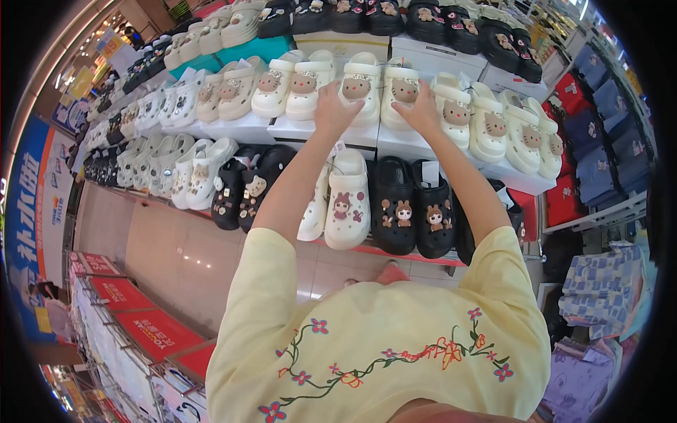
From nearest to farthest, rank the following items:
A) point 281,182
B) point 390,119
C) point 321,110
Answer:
1. point 281,182
2. point 321,110
3. point 390,119

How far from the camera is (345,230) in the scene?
1.568 feet

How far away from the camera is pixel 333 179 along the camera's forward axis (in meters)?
0.485

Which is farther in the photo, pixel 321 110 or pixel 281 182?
pixel 321 110

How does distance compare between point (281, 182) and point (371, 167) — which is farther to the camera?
point (371, 167)

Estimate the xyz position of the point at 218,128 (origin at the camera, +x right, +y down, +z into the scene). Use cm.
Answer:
(-36.8, -26.5, 60.6)

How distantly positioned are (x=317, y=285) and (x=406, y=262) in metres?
0.584

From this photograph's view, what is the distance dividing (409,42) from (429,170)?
37.3 cm

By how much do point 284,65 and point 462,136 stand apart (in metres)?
0.478

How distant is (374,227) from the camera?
504 millimetres

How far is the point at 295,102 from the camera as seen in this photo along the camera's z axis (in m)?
0.479

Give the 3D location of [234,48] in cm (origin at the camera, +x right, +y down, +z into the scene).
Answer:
(-33.5, -55.6, 53.6)

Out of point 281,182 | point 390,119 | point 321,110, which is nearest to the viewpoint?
point 281,182

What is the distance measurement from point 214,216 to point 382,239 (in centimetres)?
44.0

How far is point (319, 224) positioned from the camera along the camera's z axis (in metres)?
0.501

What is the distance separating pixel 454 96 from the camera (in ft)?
1.261

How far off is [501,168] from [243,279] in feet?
1.993

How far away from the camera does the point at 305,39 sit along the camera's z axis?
521mm

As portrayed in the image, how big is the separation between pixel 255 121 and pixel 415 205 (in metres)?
0.494

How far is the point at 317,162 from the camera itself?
0.348 metres

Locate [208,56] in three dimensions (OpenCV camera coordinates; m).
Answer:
(-0.464, -0.584, 0.567)

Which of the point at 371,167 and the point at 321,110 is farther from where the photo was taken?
the point at 371,167

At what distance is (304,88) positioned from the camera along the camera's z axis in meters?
0.452
